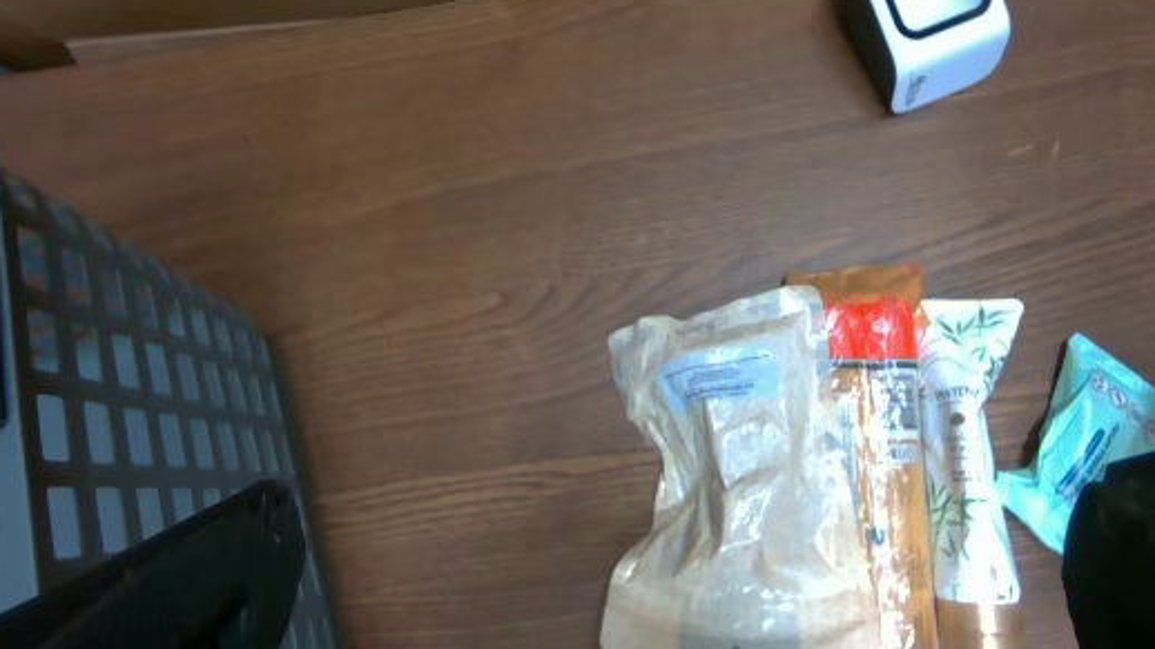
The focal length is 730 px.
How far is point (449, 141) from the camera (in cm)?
56.5
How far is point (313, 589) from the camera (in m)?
0.453
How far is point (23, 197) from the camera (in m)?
0.308
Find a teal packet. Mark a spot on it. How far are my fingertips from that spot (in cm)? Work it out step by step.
Where the fingertips would meet: at (664, 524), depth: about 9.5 cm
Teal packet: at (1111, 420), depth: about 44.7 cm
Forward = object depth - fingertip depth = 44.7 - 9.5 = 35.2 cm
Right of the fingertips: about 27.4 cm
Down from the fingertips: about 6.1 cm
Distance = sqrt(forward^2 + right^2 + down^2) = sqrt(35.2^2 + 27.4^2 + 6.1^2) = 45.0 cm
